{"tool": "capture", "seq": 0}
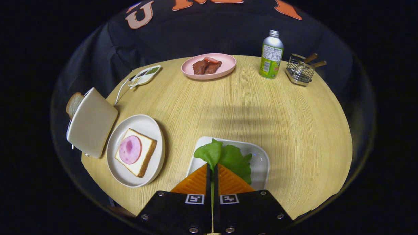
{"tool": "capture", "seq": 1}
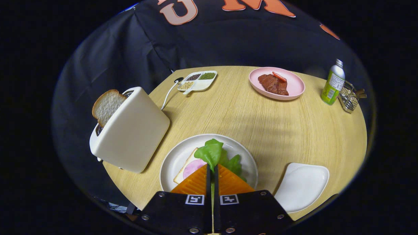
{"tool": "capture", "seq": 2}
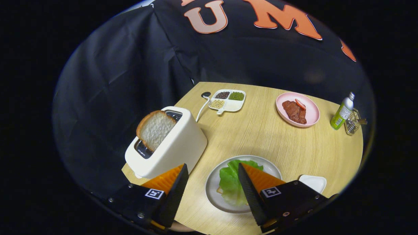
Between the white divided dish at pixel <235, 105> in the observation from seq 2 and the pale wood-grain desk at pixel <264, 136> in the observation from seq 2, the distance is 20 cm.
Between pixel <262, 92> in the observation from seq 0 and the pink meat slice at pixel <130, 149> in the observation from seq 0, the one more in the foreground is the pink meat slice at pixel <130, 149> in the observation from seq 0.
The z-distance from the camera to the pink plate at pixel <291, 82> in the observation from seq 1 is 31 cm.
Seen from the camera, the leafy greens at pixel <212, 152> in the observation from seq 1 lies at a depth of 15 cm.
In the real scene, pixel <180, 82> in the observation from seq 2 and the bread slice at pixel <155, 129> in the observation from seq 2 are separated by 85 cm, point to point.
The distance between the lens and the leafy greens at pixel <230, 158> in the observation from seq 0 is 15 cm.
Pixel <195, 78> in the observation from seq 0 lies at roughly 32 cm from the camera.
